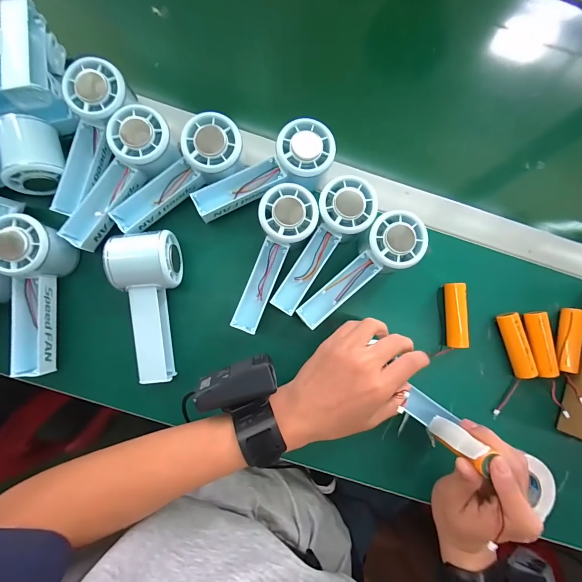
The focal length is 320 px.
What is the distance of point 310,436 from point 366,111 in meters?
1.116

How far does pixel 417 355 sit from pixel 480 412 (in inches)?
5.63

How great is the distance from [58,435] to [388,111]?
142.7 cm

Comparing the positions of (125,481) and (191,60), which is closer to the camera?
(125,481)

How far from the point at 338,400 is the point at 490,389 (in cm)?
21.2

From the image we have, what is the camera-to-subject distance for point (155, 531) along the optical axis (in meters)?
0.264

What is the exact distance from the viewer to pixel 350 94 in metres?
1.064

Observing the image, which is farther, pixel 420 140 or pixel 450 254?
pixel 420 140

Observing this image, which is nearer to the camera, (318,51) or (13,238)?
(13,238)

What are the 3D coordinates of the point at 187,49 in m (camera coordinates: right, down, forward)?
(-0.295, -0.692, 0.910)

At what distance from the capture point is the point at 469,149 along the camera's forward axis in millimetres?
987

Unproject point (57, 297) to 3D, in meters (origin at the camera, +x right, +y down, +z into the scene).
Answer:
(-0.244, 0.007, 0.333)

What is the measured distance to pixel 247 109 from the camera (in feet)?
3.459

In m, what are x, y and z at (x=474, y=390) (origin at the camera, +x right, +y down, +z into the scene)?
(0.208, 0.113, 0.362)

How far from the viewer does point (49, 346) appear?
1.037 feet

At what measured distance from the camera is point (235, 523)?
0.296 meters

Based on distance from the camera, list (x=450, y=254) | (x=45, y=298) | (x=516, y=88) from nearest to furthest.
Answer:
(x=45, y=298), (x=450, y=254), (x=516, y=88)

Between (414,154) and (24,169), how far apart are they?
108.8cm

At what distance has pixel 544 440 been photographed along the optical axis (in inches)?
14.28

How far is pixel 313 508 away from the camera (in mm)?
370

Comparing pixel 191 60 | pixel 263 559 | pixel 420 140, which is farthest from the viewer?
pixel 420 140

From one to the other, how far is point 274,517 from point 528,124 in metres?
1.073

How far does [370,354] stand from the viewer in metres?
0.282
